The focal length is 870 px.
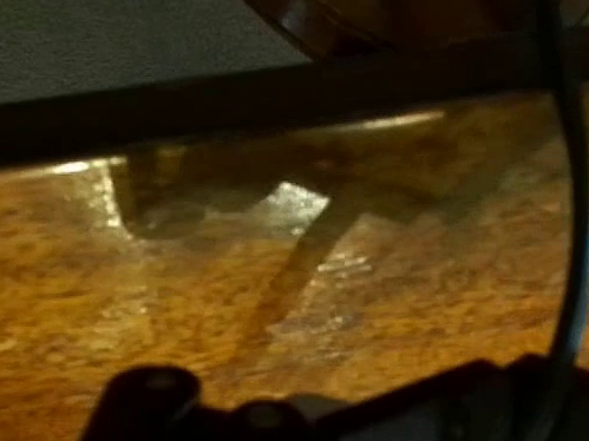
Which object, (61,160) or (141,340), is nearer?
(61,160)

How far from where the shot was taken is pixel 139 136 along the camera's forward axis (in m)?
0.144

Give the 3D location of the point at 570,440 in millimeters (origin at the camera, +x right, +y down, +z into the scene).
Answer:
(46, 37, 141)

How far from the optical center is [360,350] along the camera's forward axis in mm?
181

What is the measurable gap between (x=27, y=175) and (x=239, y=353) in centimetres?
5.8

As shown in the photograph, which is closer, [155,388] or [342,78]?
[155,388]

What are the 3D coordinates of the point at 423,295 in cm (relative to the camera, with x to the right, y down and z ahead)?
(2.6, 1.5, 17.3)

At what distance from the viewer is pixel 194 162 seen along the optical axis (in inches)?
5.71

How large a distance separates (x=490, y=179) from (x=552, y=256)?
0.026 meters

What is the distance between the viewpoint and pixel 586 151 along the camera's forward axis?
0.153 meters

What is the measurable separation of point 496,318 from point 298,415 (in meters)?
0.075

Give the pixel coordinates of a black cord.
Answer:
[578,196]

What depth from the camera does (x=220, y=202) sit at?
15.1 cm

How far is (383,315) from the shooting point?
0.575 feet

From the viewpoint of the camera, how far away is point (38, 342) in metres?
0.166

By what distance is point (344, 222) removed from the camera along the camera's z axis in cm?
15.8

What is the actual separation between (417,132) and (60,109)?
6.1cm

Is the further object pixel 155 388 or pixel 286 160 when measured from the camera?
pixel 286 160
